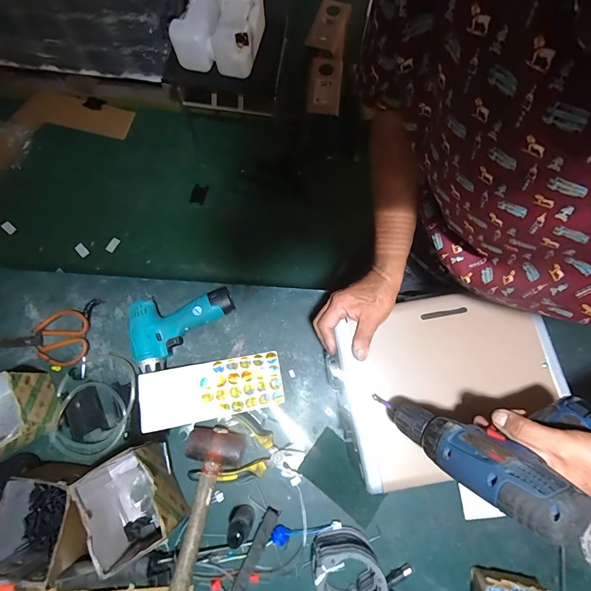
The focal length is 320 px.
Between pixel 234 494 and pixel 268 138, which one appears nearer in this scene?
pixel 234 494

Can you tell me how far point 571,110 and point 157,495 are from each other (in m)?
0.633

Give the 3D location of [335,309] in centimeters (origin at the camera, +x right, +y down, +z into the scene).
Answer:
(5.9, 2.1, 47.8)

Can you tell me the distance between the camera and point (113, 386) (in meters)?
0.612

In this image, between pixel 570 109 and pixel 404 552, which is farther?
pixel 404 552

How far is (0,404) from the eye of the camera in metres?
0.594

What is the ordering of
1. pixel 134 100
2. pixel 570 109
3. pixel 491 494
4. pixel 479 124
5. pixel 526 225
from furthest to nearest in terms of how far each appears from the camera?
pixel 134 100, pixel 491 494, pixel 526 225, pixel 479 124, pixel 570 109

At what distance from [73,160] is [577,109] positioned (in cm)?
188.0

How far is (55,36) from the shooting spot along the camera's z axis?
129.2 cm

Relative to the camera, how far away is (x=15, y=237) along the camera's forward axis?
55.47 inches

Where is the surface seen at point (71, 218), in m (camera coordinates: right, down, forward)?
(-1.028, -0.354, 1.486)

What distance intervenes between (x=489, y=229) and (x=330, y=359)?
1.003 ft

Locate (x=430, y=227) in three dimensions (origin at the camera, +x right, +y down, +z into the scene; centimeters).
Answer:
(17.0, -8.6, 40.9)

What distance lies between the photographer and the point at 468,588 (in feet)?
1.761

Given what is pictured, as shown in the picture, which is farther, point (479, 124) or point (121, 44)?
point (121, 44)

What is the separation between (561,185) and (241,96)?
1.303 metres

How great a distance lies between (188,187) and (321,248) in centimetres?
67.6

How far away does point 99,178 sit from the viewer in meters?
1.552

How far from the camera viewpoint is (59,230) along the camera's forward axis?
1431 mm

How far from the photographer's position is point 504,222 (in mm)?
264

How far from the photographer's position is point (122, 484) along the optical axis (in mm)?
561

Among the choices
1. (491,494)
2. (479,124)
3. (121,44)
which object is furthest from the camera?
(121,44)

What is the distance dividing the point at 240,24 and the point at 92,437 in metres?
1.218
